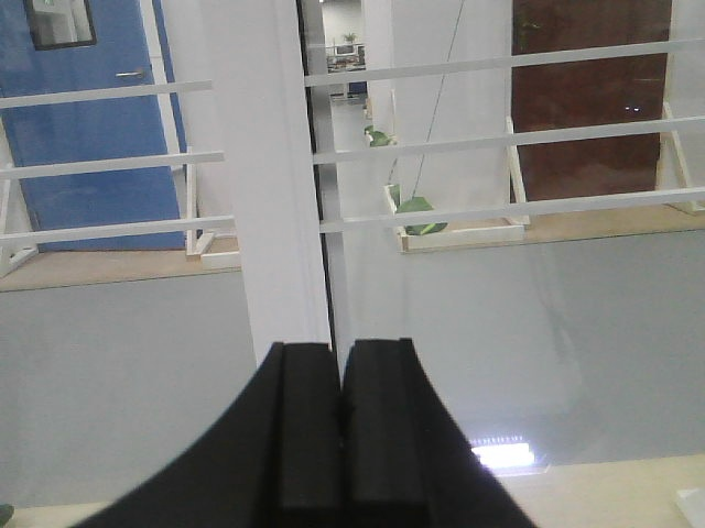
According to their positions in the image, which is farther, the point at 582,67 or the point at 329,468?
the point at 582,67

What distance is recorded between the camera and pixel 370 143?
1.802 feet

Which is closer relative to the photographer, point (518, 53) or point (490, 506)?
point (490, 506)

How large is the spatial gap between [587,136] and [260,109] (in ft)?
0.946

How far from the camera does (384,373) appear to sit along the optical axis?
0.098m

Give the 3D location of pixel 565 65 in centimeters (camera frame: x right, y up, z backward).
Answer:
(20.1, 15.8, -48.9)

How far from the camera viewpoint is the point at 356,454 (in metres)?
0.079

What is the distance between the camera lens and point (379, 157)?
545 millimetres

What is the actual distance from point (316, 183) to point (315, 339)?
0.536ft

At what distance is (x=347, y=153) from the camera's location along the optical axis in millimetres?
560

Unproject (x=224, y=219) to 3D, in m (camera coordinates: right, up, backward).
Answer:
(-0.114, 0.022, -0.534)

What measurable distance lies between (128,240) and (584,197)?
0.442 metres

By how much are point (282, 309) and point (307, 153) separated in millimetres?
158

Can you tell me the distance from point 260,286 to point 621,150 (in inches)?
14.20

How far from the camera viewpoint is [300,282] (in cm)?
53.2

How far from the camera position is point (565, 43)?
1.685ft

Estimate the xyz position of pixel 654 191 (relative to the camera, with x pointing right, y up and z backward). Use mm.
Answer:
(278, 44, -485)

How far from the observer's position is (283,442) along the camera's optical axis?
0.084m

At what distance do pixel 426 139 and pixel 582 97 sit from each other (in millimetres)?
137

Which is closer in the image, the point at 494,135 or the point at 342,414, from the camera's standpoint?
the point at 342,414

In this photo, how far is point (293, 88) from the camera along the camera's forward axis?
1.535ft
